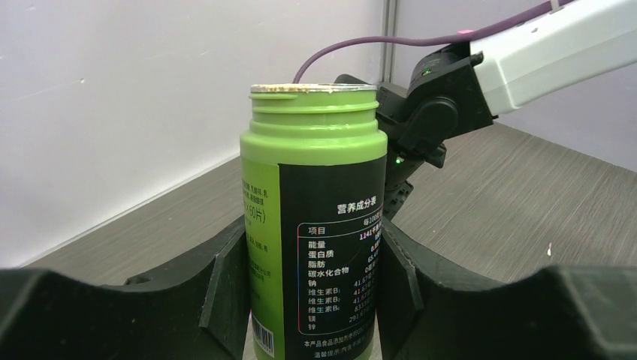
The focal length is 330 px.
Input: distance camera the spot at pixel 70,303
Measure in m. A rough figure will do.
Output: 0.04 meters
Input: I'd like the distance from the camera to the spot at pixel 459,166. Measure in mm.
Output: 635 millimeters
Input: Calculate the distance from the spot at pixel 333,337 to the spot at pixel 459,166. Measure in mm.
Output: 599 millimeters
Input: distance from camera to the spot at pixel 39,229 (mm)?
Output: 537 millimeters
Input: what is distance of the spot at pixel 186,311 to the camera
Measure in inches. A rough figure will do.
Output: 3 inches
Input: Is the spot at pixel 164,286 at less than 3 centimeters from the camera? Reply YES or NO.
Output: NO
